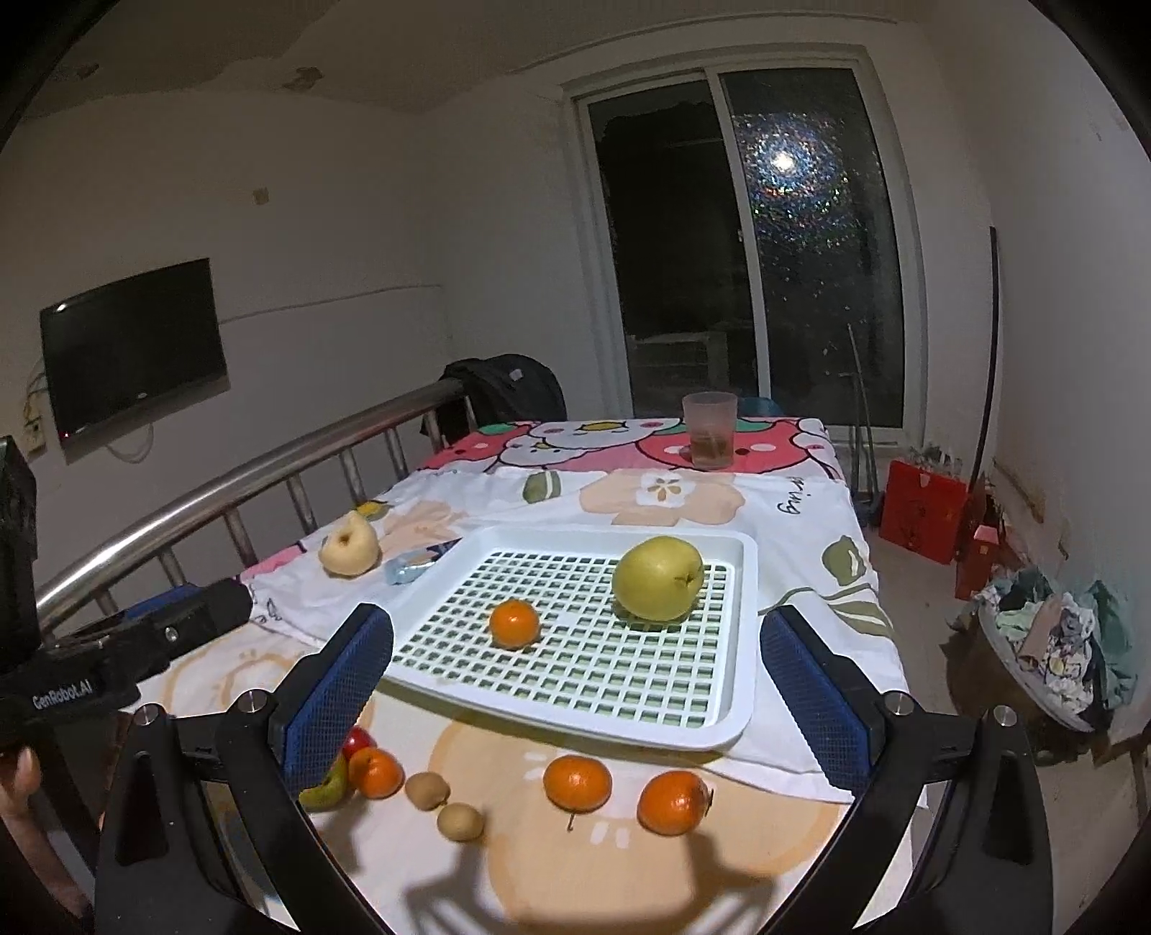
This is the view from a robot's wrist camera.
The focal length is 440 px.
<question>If this photo is mirrored horizontally, which side of the bitten pale apple will the yellow-green pear be on, left or right?</question>
<answer>Left.</answer>
<question>Which of the bitten pale apple or the yellow-green pear would a right-to-left scan of the image pass over first?</question>
<answer>The yellow-green pear.</answer>
<question>Moving rightward in the image from the plastic cup, is the gripper heading away from or toward the small orange at column 515, row 623?</question>
<answer>Away from.</answer>
<question>Which way would you flick the plastic cup, right or left from the camera's view, to shrink its gap to the small orange at column 515, row 623?</question>
<answer>Left.</answer>
<question>Suppose the gripper picks items starting from the bottom of the frame and working up. Which of the yellow-green pear or the plastic cup does it pick second?</question>
<answer>The plastic cup.</answer>
